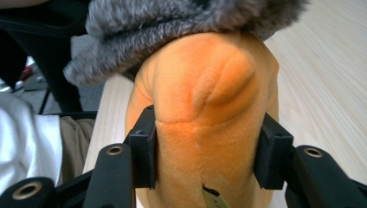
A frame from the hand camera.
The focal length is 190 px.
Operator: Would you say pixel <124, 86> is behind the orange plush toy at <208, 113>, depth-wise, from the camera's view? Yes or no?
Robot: Yes
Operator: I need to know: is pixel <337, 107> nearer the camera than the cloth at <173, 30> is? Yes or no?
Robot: No
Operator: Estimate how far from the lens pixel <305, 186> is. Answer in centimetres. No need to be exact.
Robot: 6cm
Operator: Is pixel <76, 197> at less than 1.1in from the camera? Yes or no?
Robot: No
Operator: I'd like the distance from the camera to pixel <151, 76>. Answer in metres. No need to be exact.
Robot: 0.08m
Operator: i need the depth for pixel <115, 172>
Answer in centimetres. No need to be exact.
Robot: 6cm
